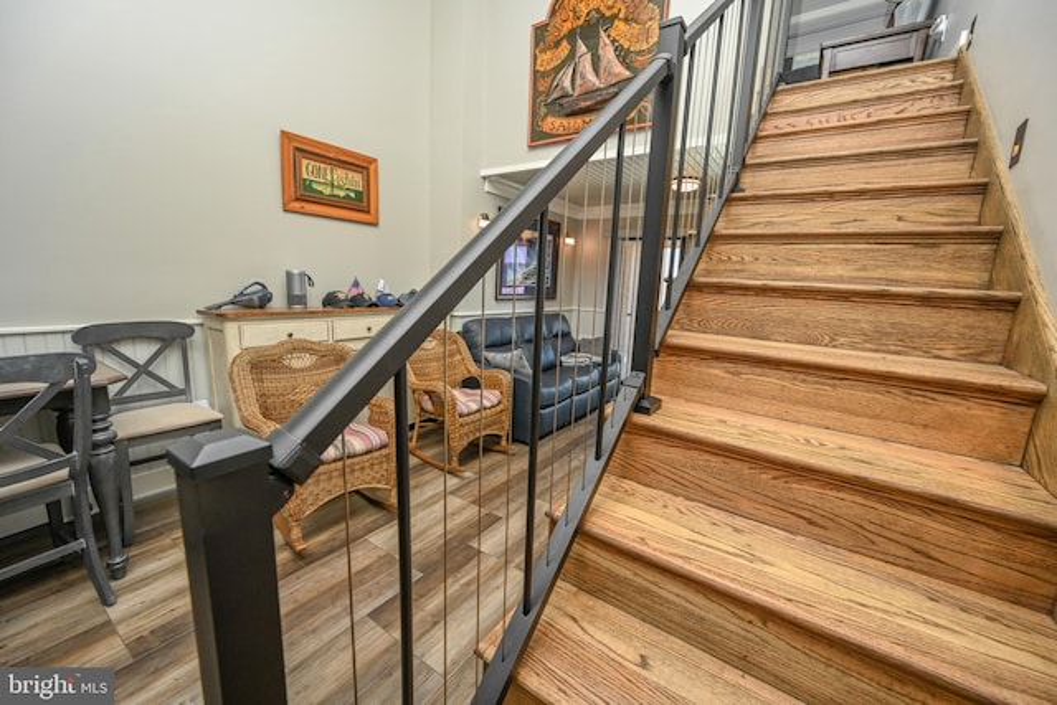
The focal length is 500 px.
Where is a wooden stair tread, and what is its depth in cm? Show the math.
Pixel: (867, 364)
Edges: (666, 337), (1046, 390)
Size in pixels = √((1046 − 666)² + (390 − 337)²) = 384 px
Real size ≈ 92.3 cm
Distance = focal length × real size ÷ size in pixels = 500 × 92.3 ÷ 384 = 120.2 cm
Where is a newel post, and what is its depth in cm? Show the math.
Pixel: (658, 203)
Edges: (641, 411), (677, 18)
Size in pixels = √((677 − 641)² + (411 − 18)²) = 395 px
Real size ≈ 99.3 cm
Distance = focal length × real size ÷ size in pixels = 500 × 99.3 ÷ 395 = 125.7 cm
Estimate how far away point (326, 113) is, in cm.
294.9
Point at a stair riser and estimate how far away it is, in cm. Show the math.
Pixel: (851, 405)
Edges: (656, 369), (1026, 435)
Size in pixels = √((1026 − 656)² + (435 − 369)²) = 376 px
Real size ≈ 92.5 cm
Distance = focal length × real size ÷ size in pixels = 500 × 92.5 ÷ 376 = 123.0 cm
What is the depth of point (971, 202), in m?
1.524
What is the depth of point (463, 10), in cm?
345.4
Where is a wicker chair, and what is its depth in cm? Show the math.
Pixel: (284, 395)
Edges: (261, 347), (387, 507)
Size in pixels = √((387 − 261)² + (507 − 347)²) = 204 px
Real size ≈ 89.2 cm
Distance = focal length × real size ÷ size in pixels = 500 × 89.2 ÷ 204 = 218.6 cm
